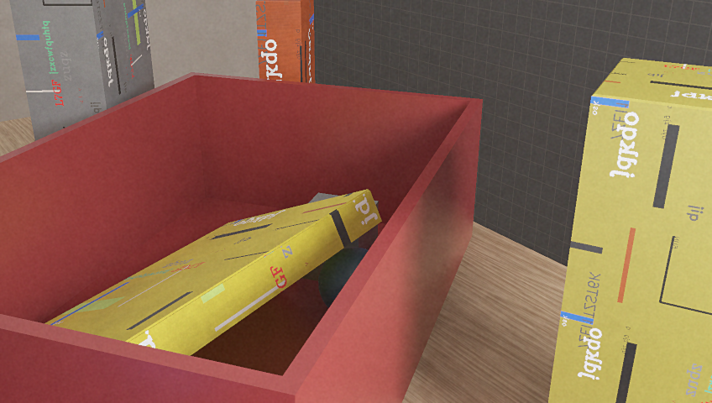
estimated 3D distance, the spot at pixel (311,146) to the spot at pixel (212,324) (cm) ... 28.8
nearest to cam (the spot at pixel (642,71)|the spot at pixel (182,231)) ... spot at pixel (642,71)
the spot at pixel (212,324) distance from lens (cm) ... 36.2
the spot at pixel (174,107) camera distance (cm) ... 61.2
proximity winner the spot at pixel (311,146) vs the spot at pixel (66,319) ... spot at pixel (66,319)
